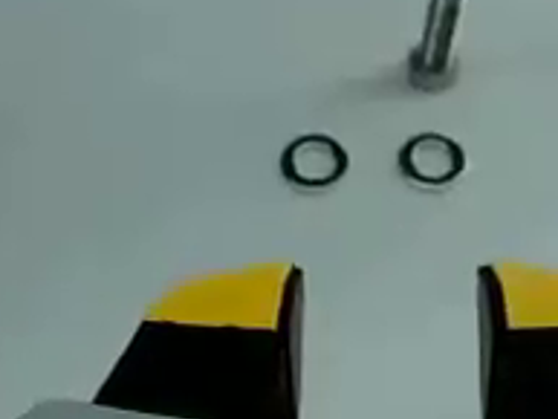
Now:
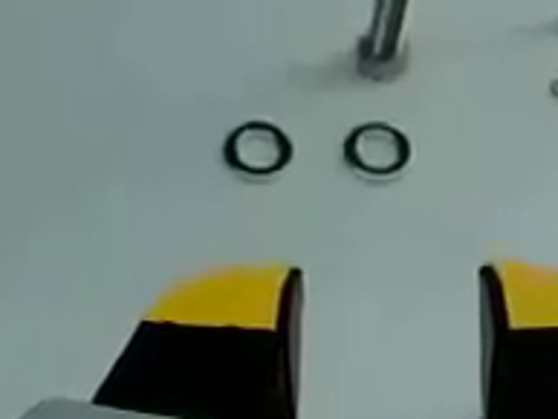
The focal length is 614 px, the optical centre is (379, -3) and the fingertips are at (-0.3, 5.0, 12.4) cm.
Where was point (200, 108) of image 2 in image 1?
[252, 123]
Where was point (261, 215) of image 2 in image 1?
[318, 226]
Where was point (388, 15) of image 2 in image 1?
[439, 28]
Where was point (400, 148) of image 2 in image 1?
[454, 158]
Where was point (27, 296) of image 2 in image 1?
[81, 307]
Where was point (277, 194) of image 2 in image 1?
[334, 205]
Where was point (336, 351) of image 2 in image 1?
[378, 358]
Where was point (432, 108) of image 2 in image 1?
[484, 118]
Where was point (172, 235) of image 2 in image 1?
[227, 247]
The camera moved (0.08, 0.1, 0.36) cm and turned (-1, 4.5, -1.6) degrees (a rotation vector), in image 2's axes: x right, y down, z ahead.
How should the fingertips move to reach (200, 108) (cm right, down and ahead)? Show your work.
Same point in image 1: (252, 123)
Lens distortion: small
With the camera's turn undone = (252, 123) rotated by (1, -4.5, 1.6) degrees = (198, 110)
Parallax in x = 198 - 200 = -2 px, too small to triangulate
Depth ≈ 31.8 cm
Right of the camera ≈ -9.6 cm
Down from the camera ≈ 6.0 cm
Offset = (right, down, depth) - fingertips = (-9.6, 6.0, 31.8) - (-0.3, 5.0, 12.4) = (-9.3, 1.0, 19.4) cm
Between the fingers? no
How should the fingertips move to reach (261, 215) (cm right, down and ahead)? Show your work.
Same point in image 1: (318, 226)
Lens distortion: too large to triangulate
Depth ≈ 27.9 cm
Right of the camera ≈ -5.7 cm
Down from the camera ≈ 10.5 cm
Offset = (right, down, depth) - fingertips = (-5.7, 10.5, 27.9) - (-0.3, 5.0, 12.4) = (-5.4, 5.5, 15.5) cm
Between the fingers? no
